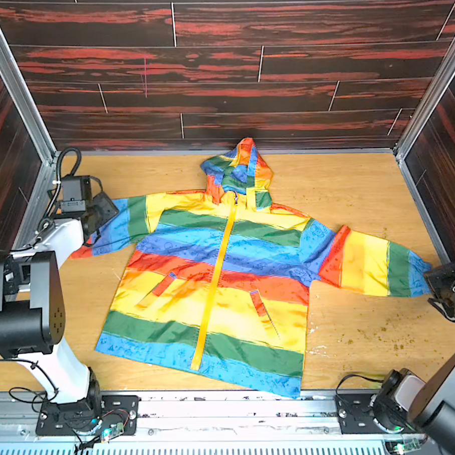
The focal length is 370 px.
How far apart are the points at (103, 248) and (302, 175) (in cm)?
63.8
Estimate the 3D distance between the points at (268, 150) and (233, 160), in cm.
14.9
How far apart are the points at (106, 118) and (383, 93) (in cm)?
83.3
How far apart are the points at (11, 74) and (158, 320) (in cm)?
75.4
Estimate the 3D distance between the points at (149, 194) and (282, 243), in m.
0.419
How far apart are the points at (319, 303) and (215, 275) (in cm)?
26.8
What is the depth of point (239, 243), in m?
1.004
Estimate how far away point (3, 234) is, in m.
1.003
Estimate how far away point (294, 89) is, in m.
1.058
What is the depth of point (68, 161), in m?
1.237
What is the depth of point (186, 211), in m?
1.049
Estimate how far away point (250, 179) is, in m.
1.118
